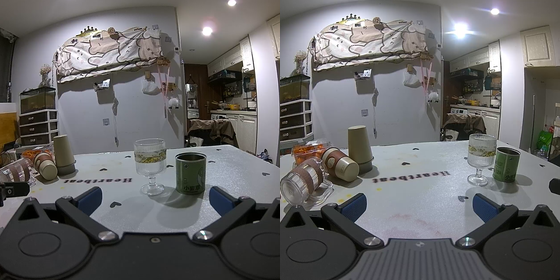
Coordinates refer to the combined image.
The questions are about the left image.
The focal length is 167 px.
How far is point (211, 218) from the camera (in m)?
0.263
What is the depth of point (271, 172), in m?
0.417
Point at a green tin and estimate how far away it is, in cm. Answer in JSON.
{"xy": [190, 173], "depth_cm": 34.6}
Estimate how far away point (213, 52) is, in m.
2.395
